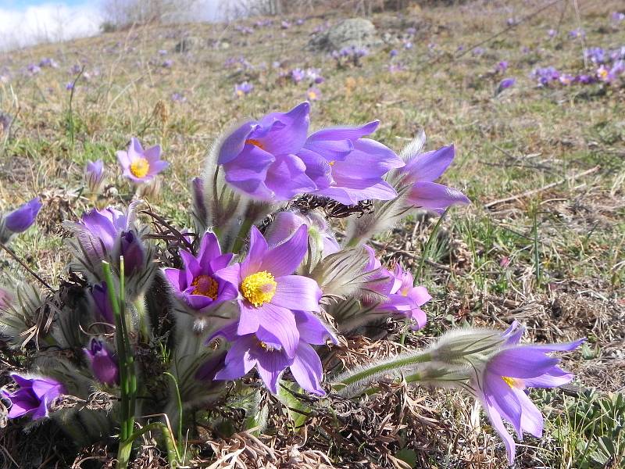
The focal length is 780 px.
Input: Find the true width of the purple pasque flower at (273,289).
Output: 2.2 inches
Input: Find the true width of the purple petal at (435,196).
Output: 0.6 inches
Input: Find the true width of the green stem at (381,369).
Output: 0.2 inches
